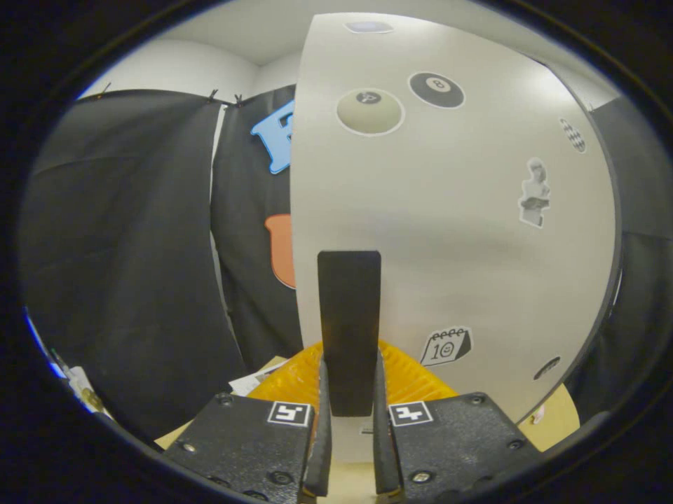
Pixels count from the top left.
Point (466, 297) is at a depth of 134mm.
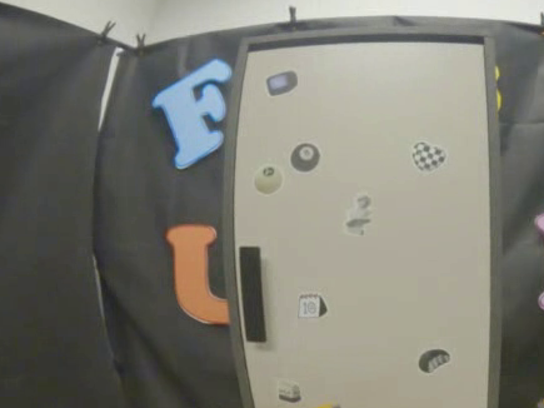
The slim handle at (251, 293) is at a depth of 533mm.
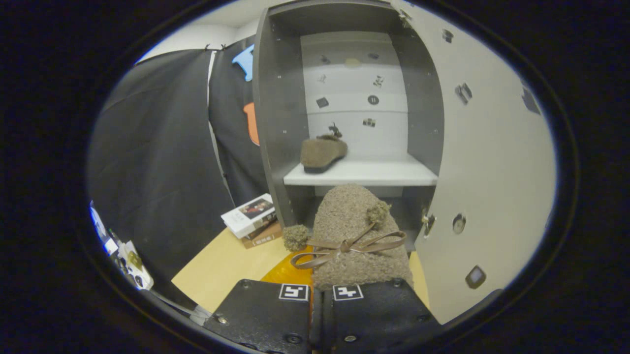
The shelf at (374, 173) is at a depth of 364mm.
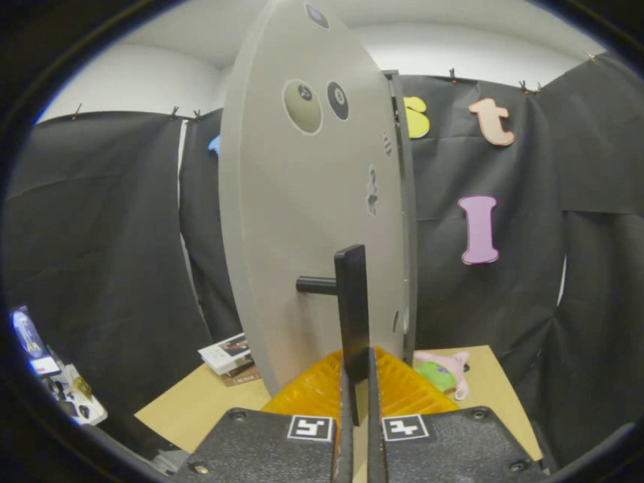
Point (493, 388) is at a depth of 144mm.
